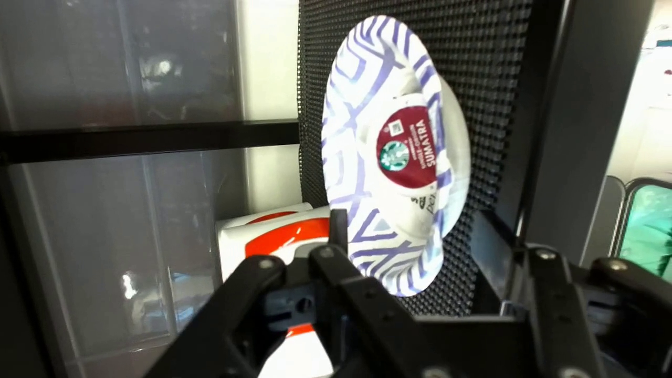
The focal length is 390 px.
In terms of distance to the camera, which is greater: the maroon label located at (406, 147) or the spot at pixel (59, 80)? the spot at pixel (59, 80)
